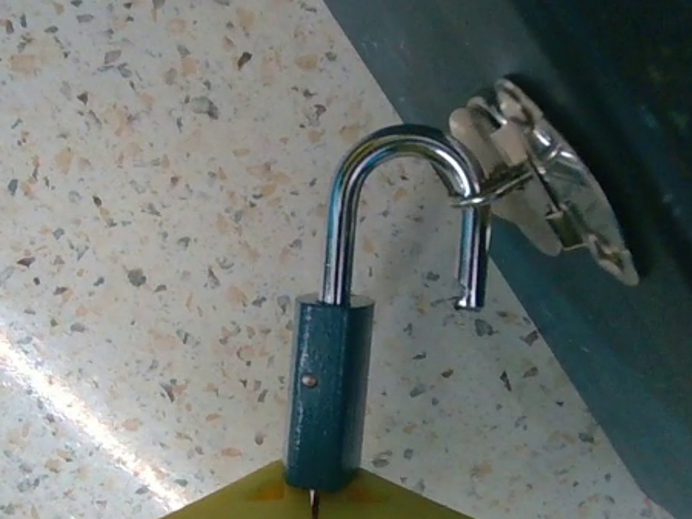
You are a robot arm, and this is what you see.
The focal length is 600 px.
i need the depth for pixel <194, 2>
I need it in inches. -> approx. 4.6 inches
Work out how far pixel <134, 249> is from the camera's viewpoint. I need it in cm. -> approx. 11.9 centimeters
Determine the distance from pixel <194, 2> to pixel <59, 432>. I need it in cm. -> approx. 9.2 centimeters
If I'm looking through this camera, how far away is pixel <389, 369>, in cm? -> approx. 12.3 centimeters
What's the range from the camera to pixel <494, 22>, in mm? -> approx. 56 millimeters
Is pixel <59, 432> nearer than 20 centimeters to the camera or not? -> yes
